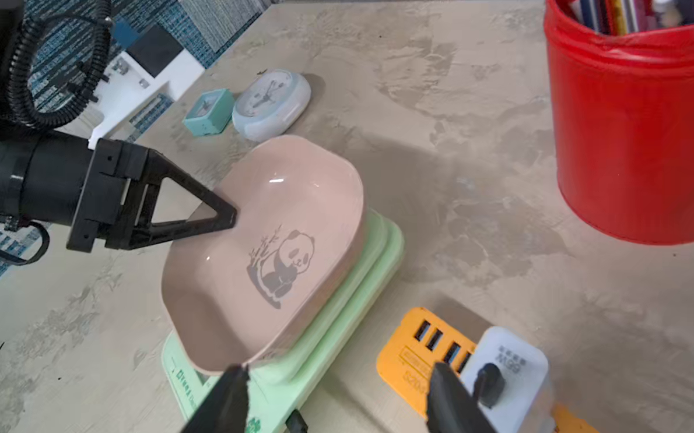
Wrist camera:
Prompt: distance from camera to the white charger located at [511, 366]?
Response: 7.2 in

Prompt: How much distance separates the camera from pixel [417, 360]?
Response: 10.0 in

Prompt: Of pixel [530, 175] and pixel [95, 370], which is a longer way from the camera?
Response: pixel [95, 370]

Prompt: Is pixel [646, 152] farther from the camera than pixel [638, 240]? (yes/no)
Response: no

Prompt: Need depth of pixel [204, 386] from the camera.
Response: 11.1 in

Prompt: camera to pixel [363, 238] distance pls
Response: 10.0 in

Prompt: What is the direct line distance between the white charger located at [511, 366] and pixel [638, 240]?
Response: 5.8 in

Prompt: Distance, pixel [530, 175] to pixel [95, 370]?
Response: 17.6 in

